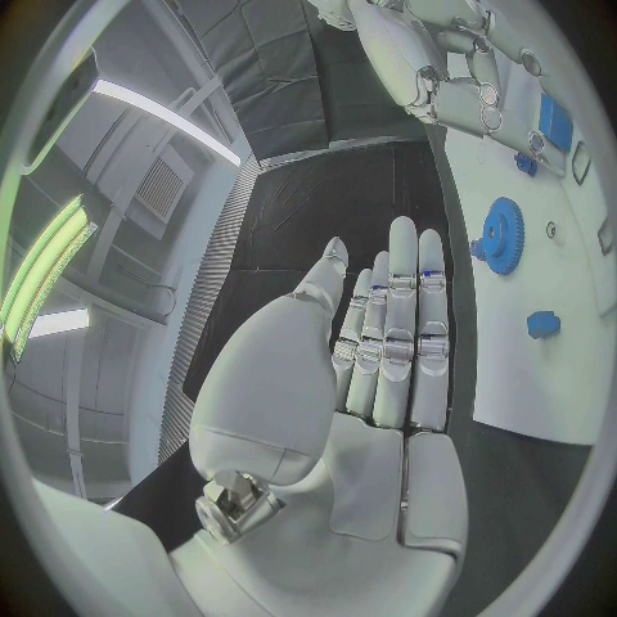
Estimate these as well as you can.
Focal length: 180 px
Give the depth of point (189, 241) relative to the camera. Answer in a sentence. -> Along the camera's viewing axis, point (189, 241) is 171.8 centimeters out.
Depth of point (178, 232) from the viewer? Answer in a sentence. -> The picture puts point (178, 232) at a depth of 168.9 centimeters.
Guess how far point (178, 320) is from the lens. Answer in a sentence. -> Point (178, 320) lies at roughly 145.2 centimeters from the camera.
